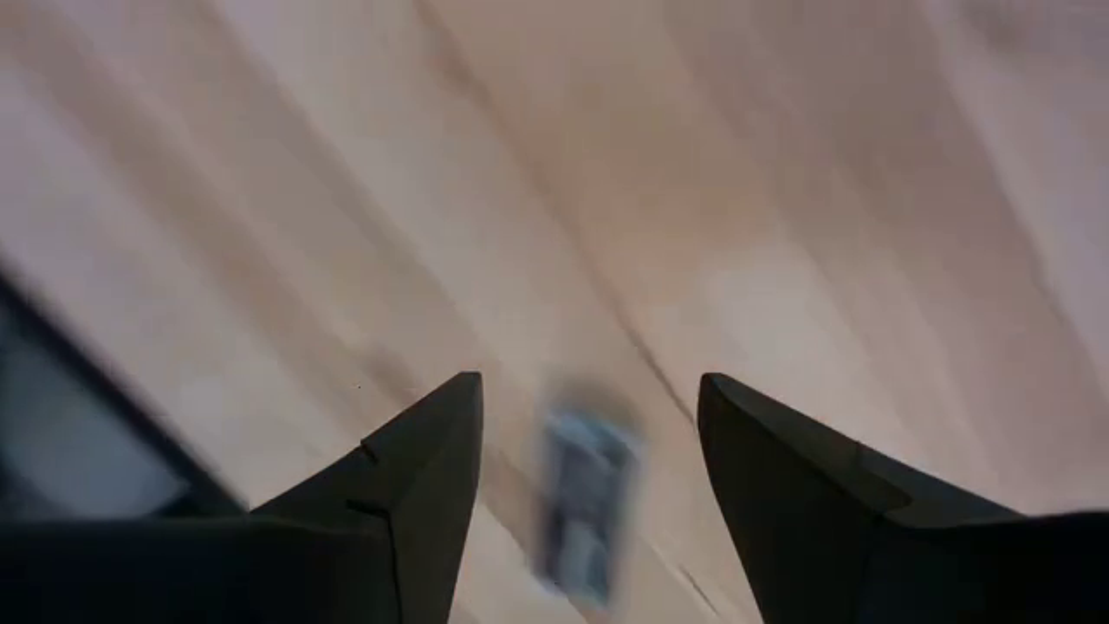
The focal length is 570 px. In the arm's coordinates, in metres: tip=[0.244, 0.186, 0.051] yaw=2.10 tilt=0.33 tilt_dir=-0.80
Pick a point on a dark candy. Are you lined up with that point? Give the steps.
Dark candy: pixel (581, 494)
Spot straight below the gripper: (651, 298)
Error right in the image: about -0.015 m
Error up in the image: about -0.068 m
Image right, in the arm's axes = (cos(yaw), sin(yaw)) = (cos(2.10), sin(2.10)) = (-0.505, 0.863)
Image up, in the arm's axes = (-sin(yaw), cos(yaw)) = (-0.863, -0.505)
Move = error right * image right + error up * image up = -0.015 * (-0.505, 0.863) + (-0.068) * (-0.863, -0.505) = (0.066, 0.021) m
New position = tip + move = (0.244, 0.186) + (0.066, 0.021) = (0.310, 0.207) m
Length of the move = sqrt(0.066^2 + 0.021^2) = 0.069 m
Lined up (within 0.02 m)? 0.069 >= 0.02, so no
